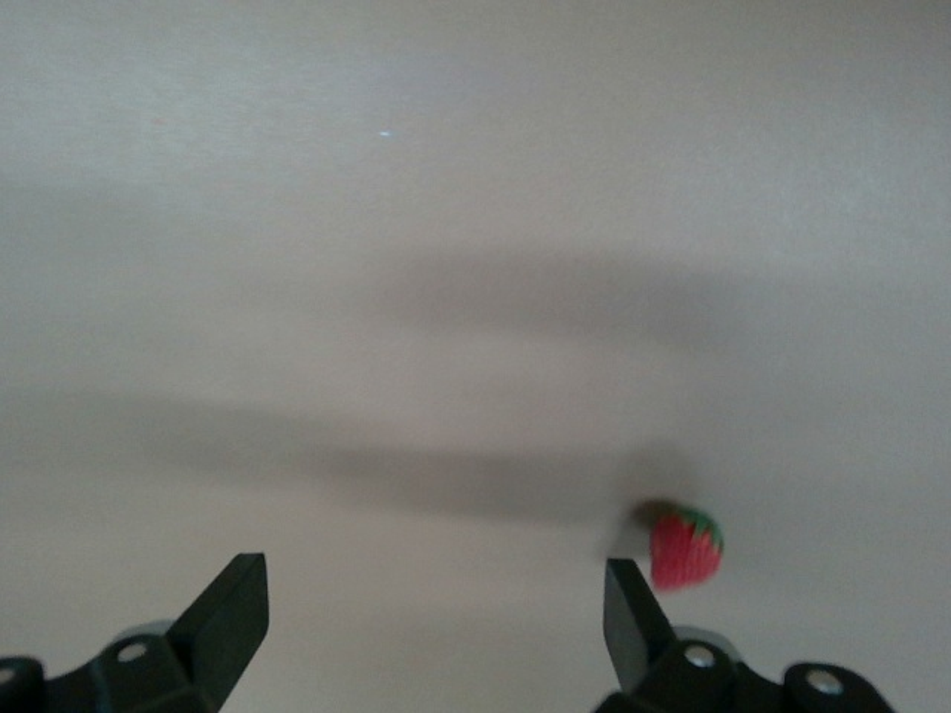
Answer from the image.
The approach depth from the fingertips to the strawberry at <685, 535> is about 8 cm.
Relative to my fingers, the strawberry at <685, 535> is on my right.
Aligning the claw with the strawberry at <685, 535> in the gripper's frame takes 10 cm to the right and 3 cm down.
